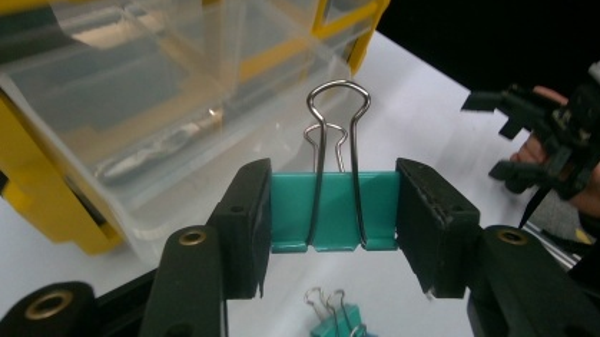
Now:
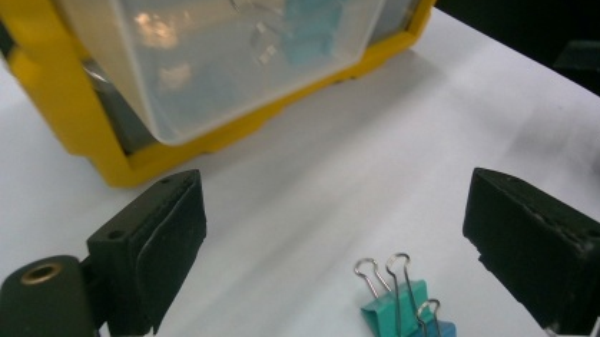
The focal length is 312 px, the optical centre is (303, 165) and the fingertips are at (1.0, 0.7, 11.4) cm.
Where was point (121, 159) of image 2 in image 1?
[97, 232]
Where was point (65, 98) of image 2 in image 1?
[52, 210]
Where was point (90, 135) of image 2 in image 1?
[73, 226]
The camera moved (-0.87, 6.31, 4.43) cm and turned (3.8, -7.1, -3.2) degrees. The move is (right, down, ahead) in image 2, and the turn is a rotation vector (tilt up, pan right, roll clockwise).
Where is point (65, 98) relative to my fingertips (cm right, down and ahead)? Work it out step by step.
Match in image 1: (52, 210)
Lens distortion: small
With the camera's turn undone = (52, 210) rotated by (-3.8, 7.1, 3.2) degrees = (106, 215)
Disparity in y = 215 - 98 = 117 px
Pixels from centre = 215 - 165 = 50 px
Depth = (focal length * move down - pixels from centre * move ahead) / disparity = (312 * 6.31 - 50 * 4.43) / 117 = (1968.72 - 221.5) / 117 = 1747.22 / 117 = 14.9 cm
Right of the camera ≈ -11.5 cm
Down from the camera ≈ -3.3 cm
From the fingertips = (right, down, depth) - fingertips = (-11.5, -3.3, 14.9) - (1.0, 0.7, 11.4) = (-12.5, -4.0, 3.5) cm
If I closed now, would that point be between the fingertips? no
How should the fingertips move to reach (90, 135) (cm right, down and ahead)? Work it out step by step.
Match in image 1: (73, 226)
Lens distortion: small
With the camera's turn undone = (73, 226) rotated by (-3.8, 7.1, 3.2) degrees = (122, 231)
Disparity in y = 231 - 135 = 96 px
Pixels from centre = 231 - 165 = 66 px
Depth = (focal length * move down - pixels from centre * move ahead) / disparity = (312 * 6.31 - 66 * 4.43) / 96 = (1968.72 - 292.38) / 96 = 1676.34 / 96 = 17.5 cm
Right of the camera ≈ -12.1 cm
Down from the camera ≈ -1.7 cm
From the fingertips = (right, down, depth) - fingertips = (-12.1, -1.7, 17.5) - (1.0, 0.7, 11.4) = (-13.1, -2.4, 6.1) cm
If I closed now, would that point be between the fingertips? no
